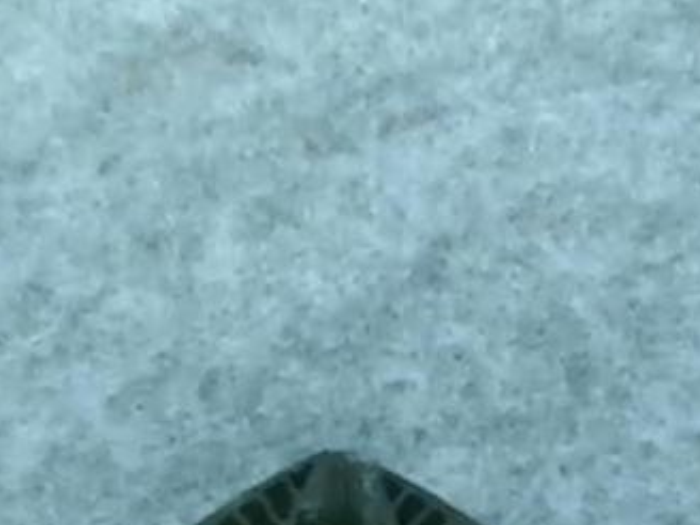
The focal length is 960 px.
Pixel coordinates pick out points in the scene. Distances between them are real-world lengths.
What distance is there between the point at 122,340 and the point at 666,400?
7.3cm

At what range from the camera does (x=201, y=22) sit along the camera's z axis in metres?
0.141

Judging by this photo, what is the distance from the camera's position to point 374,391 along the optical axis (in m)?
0.128

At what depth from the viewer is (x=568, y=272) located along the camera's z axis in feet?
0.421

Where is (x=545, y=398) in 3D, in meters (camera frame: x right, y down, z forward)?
(0.026, 0.018, 0.126)

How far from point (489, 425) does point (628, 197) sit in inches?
1.44

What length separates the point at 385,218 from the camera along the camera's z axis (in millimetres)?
132

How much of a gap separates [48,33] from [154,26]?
0.050 feet

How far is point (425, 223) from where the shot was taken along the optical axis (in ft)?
0.431

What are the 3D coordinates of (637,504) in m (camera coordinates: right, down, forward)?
(0.038, 0.032, 0.123)

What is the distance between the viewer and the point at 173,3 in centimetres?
14.2

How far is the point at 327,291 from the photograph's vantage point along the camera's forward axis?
0.131 m

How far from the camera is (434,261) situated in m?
0.130

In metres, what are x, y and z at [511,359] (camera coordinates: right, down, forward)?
(0.022, 0.013, 0.127)

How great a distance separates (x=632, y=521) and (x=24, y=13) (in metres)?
0.110

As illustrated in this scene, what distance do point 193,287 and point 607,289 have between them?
5.6 cm

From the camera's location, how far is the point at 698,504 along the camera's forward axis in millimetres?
122
